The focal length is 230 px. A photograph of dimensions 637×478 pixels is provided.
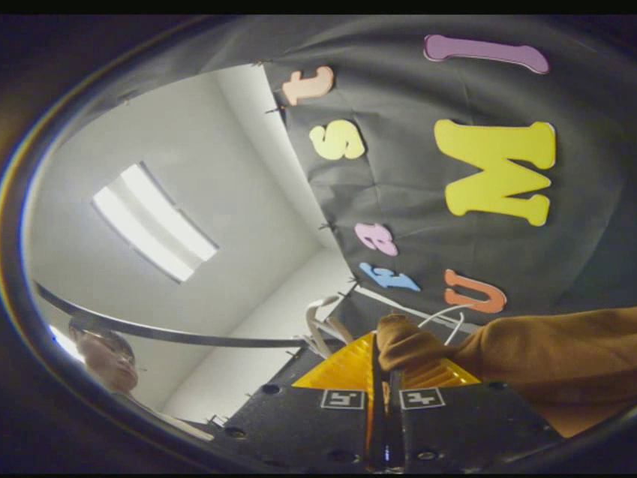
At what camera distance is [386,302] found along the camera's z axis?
1.308 meters

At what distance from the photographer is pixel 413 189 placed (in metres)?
0.608

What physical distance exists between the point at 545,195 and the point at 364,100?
1.706 ft

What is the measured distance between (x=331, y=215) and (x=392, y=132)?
22.78 inches

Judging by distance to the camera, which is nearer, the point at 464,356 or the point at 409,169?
the point at 464,356

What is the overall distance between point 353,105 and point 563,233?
68.1 centimetres

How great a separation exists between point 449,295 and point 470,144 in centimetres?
76.5

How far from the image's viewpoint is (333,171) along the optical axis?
0.800m

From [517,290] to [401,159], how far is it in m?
0.641

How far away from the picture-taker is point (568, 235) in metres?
0.290

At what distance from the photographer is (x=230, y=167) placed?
1390 mm

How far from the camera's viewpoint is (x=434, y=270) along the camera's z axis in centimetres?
81.4

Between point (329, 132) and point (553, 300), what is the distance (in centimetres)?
100.9

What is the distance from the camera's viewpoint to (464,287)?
74.7 centimetres

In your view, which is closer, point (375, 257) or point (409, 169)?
point (409, 169)

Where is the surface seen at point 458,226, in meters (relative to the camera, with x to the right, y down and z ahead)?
(0.404, -0.052, 0.580)

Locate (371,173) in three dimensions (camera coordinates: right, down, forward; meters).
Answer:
(0.156, -0.237, 0.680)

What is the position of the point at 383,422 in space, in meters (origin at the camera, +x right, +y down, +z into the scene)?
(0.016, 0.070, 0.049)

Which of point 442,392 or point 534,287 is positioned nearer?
point 442,392

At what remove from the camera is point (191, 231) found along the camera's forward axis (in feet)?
4.340

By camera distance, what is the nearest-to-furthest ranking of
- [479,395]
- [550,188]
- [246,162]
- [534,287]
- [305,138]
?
[479,395] → [550,188] → [534,287] → [305,138] → [246,162]

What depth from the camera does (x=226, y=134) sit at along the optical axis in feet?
4.069

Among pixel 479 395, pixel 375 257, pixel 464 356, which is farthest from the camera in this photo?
pixel 375 257
